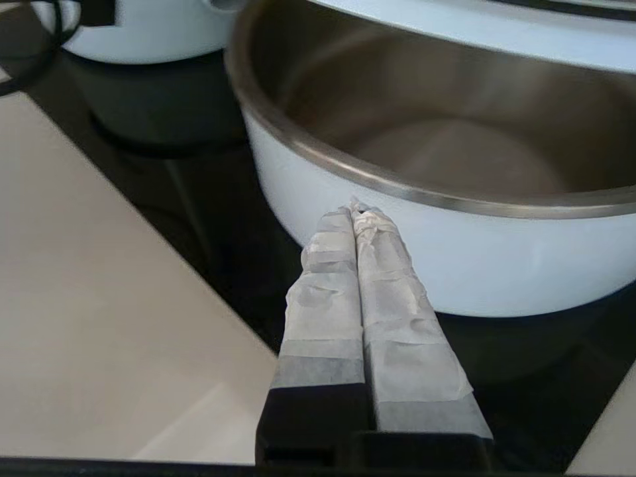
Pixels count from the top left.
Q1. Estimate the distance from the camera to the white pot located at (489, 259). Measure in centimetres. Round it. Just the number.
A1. 21

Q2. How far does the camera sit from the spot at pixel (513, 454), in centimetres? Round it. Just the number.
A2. 21

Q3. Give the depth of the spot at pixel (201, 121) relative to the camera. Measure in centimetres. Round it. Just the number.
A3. 40

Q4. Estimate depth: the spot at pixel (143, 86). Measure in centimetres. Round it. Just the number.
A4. 45

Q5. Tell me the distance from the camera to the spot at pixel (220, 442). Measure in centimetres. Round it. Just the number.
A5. 22

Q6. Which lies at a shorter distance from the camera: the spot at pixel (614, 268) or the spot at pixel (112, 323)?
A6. spot at pixel (614, 268)

